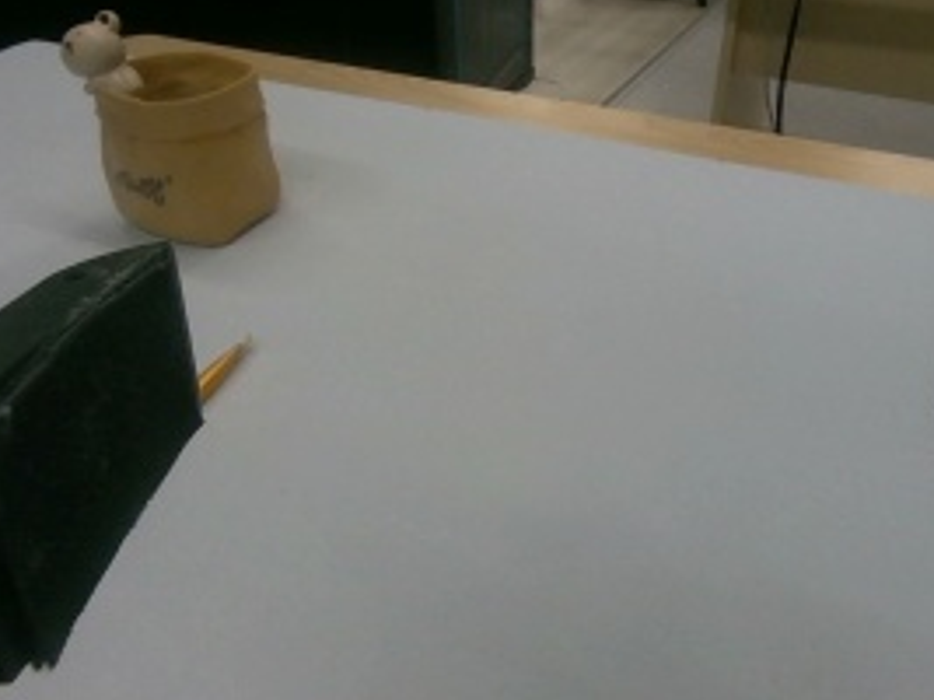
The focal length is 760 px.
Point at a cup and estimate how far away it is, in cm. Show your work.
Pixel: (187, 152)
Opposite edges: (99, 151), (261, 93)
Apparent size = √((261 − 99)² + (151 − 93)²) = 172 px
Real size ≈ 8.4 cm
Distance from the camera = focal length × real size ÷ apparent size = 760 × 8.4 ÷ 172 = 37.1 cm
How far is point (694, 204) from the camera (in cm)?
41.1
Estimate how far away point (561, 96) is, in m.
2.43
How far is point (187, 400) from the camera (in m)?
0.08
